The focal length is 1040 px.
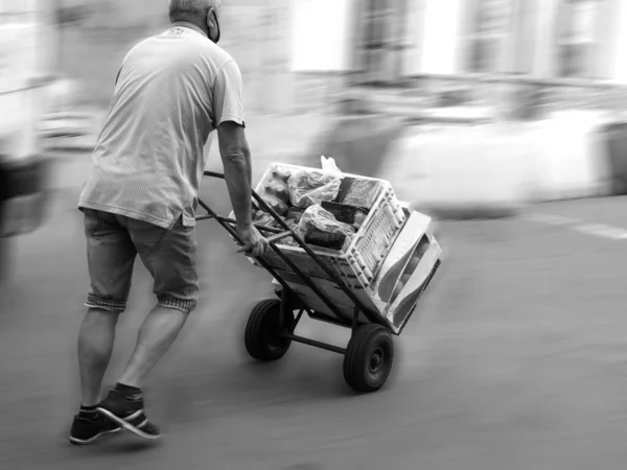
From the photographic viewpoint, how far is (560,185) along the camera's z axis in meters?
10.7

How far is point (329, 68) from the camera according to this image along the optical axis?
31.5 ft

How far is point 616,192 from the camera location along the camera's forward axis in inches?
439

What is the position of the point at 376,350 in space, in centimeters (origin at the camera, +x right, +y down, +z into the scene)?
(31, 57, 512)

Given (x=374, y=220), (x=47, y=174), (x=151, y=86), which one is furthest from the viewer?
(x=47, y=174)

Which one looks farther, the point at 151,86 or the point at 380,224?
the point at 380,224

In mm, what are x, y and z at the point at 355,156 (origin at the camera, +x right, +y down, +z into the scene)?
(387, -722, 9523)

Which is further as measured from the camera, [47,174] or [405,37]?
[405,37]

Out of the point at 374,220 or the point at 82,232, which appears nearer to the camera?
the point at 374,220

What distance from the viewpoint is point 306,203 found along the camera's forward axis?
5.05m

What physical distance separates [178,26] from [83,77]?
13.7 ft

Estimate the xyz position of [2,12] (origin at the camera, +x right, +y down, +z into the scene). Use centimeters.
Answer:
(-221, -159, 740)

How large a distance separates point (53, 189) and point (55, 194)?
43 mm

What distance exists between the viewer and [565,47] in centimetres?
1134

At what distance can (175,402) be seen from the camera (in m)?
4.86

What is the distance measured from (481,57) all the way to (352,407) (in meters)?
6.42

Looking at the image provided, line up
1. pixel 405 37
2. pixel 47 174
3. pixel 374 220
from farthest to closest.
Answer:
1. pixel 405 37
2. pixel 47 174
3. pixel 374 220

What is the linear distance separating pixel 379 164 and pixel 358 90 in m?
0.78

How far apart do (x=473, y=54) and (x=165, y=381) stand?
21.0 feet

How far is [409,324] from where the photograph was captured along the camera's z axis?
6316 millimetres

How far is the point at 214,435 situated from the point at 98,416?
0.53 meters

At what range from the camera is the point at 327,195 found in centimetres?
504

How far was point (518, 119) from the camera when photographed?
10.7 m
